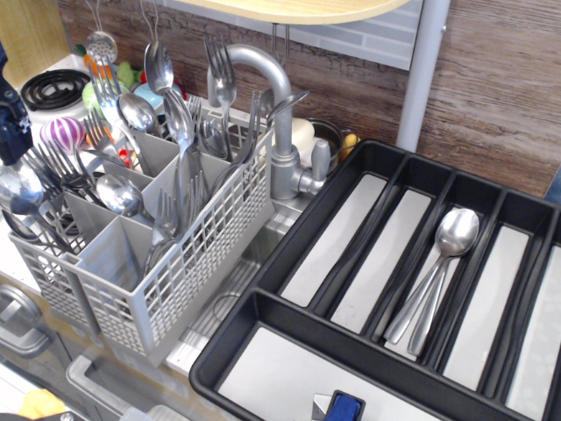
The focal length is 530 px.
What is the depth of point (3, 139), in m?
0.389
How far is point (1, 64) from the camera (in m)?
0.391
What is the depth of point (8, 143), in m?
0.394
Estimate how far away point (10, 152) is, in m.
0.403
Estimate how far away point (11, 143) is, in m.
0.397
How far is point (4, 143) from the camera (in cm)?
39.3
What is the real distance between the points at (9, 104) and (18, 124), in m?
0.018
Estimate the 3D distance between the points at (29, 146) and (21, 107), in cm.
4.6
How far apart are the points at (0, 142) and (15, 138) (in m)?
0.018
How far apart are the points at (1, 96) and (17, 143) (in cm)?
5.2
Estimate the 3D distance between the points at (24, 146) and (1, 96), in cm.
6.1
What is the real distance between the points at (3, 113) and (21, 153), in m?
0.052
